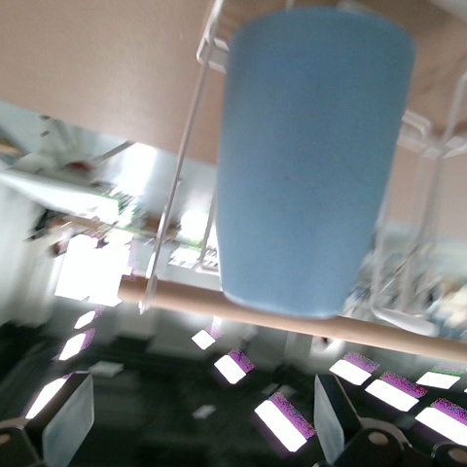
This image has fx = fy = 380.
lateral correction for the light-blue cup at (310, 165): right
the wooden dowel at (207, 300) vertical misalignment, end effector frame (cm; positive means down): -3
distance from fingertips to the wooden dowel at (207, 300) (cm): 4
